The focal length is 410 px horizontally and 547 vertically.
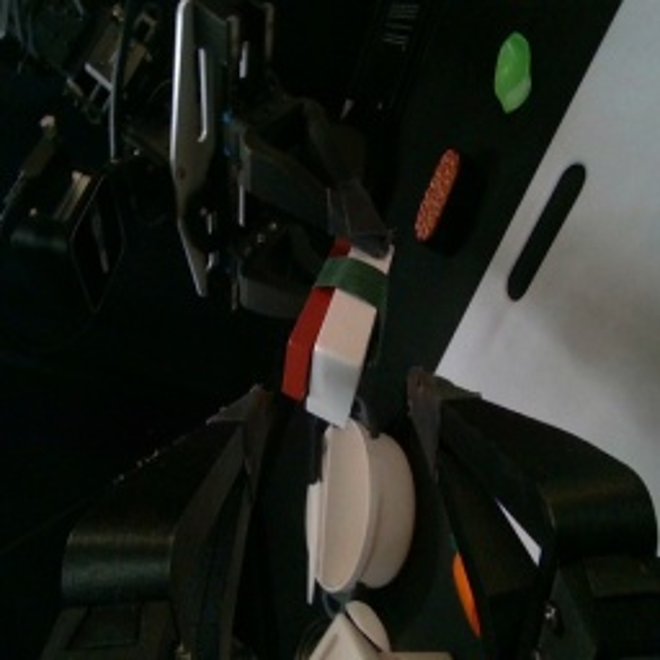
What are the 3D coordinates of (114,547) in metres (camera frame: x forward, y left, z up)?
(0.070, 0.038, -0.028)

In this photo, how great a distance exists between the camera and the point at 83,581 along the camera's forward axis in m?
0.069

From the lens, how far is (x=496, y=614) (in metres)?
0.099

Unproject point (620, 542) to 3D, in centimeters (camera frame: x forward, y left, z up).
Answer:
(7.1, -5.2, -2.8)

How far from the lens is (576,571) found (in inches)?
2.79

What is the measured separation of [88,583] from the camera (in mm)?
69

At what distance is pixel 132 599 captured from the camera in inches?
2.71

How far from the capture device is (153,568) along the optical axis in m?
0.069

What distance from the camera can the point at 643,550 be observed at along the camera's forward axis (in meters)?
0.072

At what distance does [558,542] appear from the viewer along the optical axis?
0.071 m

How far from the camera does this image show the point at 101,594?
0.225ft
